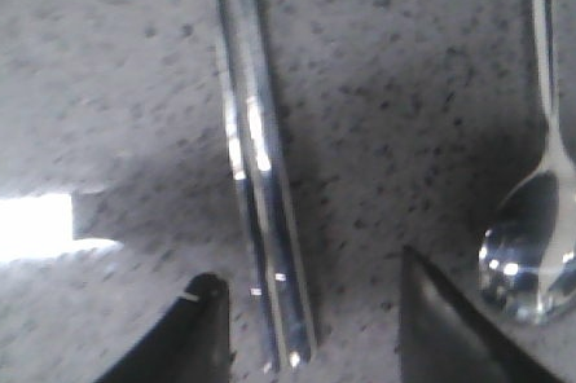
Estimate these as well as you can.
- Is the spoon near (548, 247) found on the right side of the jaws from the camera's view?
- yes
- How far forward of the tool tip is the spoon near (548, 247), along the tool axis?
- roughly 51 mm
